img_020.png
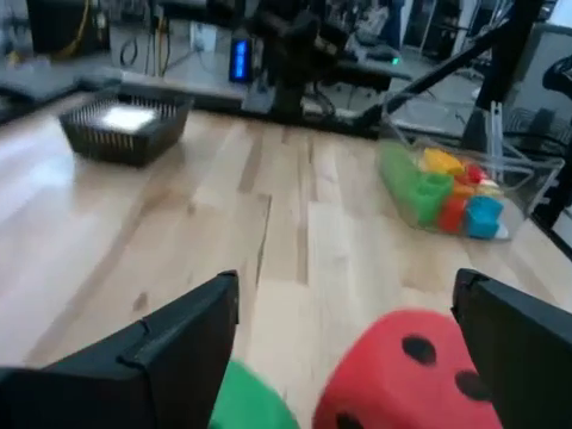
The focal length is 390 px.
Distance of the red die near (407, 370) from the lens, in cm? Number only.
16.9
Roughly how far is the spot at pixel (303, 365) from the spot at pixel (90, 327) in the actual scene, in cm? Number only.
14.8
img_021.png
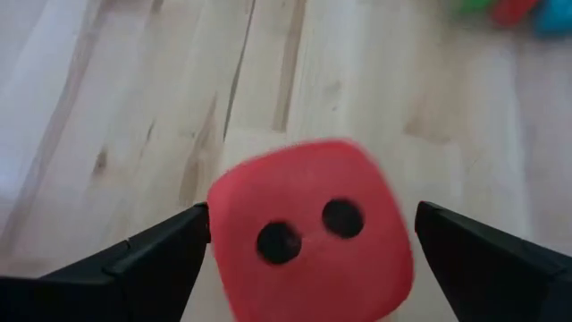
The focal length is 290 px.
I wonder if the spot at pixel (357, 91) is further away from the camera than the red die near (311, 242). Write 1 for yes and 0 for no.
1
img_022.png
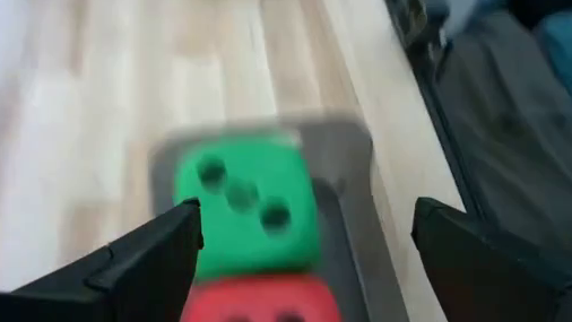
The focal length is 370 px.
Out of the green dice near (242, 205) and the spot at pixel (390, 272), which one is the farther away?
spot at pixel (390, 272)
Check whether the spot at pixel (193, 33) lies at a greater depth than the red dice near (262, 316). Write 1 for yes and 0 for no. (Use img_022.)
1
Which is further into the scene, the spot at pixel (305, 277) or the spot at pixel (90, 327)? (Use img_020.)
spot at pixel (305, 277)
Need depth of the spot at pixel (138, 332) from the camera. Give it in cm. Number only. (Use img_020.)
7.1
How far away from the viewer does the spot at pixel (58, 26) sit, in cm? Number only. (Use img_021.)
23.9
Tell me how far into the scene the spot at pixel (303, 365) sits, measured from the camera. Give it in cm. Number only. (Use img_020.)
26.4
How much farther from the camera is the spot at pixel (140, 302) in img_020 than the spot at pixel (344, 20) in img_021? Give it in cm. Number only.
4.7
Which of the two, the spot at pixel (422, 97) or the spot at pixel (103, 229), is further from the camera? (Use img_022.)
spot at pixel (422, 97)
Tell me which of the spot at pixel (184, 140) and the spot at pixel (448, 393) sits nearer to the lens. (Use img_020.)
spot at pixel (448, 393)
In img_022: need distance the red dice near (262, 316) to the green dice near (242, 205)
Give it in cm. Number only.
5.6
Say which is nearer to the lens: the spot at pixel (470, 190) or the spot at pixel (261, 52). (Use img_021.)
spot at pixel (470, 190)
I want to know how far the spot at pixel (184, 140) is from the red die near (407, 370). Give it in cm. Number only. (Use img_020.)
50.3
